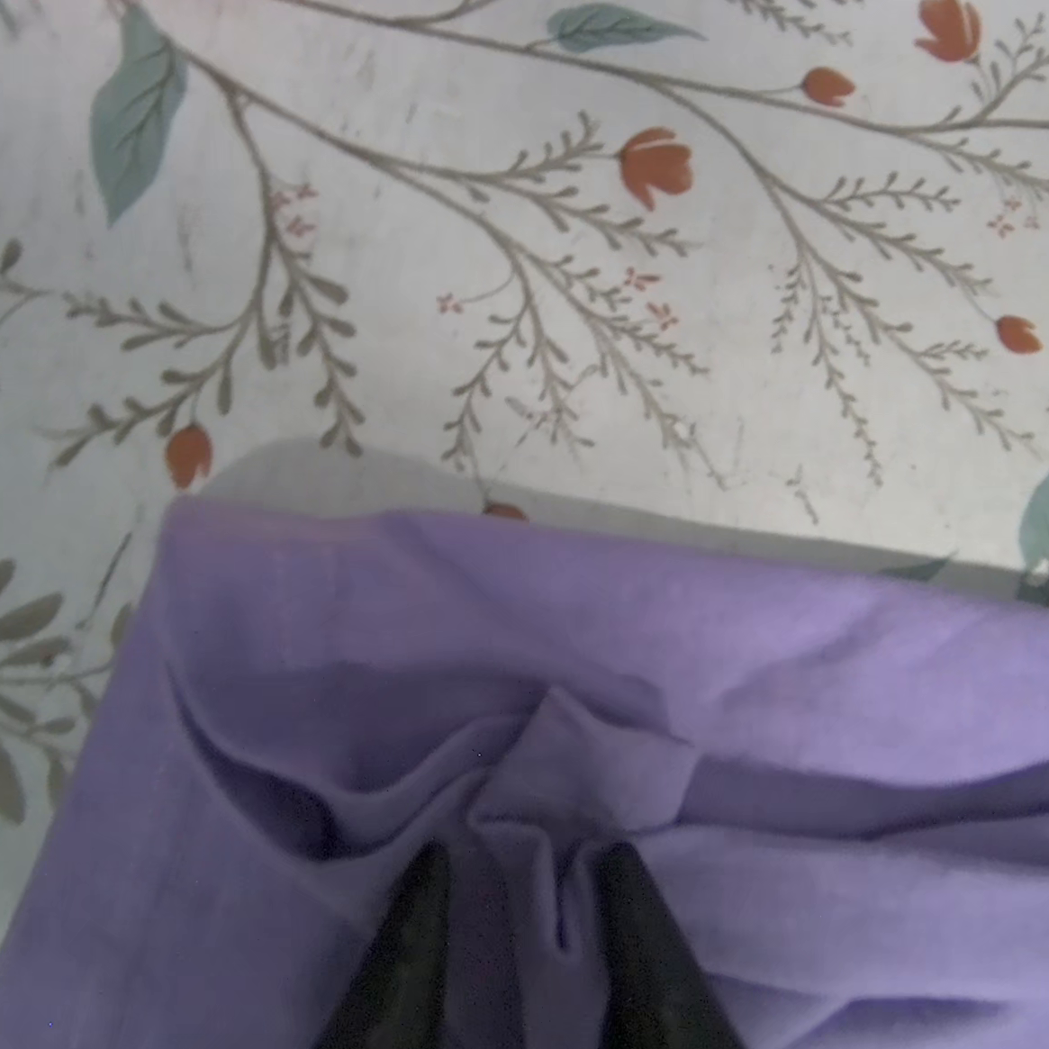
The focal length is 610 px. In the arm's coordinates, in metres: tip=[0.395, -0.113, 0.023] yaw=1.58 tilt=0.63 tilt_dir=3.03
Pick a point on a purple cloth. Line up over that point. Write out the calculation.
Purple cloth: pixel (1011, 838)
Where the gripper would land: (518, 889)
Offset right in the image ≈ 0.084 m
Offset up in the image ≈ 0.004 m
Image right, in the arm's axes = (cos(yaw), sin(yaw)) = (cos(1.58), sin(1.58)) = (-0.009, 1.000)
Image up, in the arm's axes = (-sin(yaw), cos(yaw)) = (-1.000, -0.009)
Move = offset right × image right + offset up × image up = 0.084 × (-0.009, 1.000) + 0.004 × (-1.000, -0.009) = (-0.005, 0.084) m
Target = tip + move = (0.395, -0.113) + (-0.005, 0.084) = (0.390, -0.029) m
Distance to move = √((-0.005)² + 0.084²) = 0.084 m
Lined up before moving (within 0.02 m)? 0.084 ≥ 0.02, so no
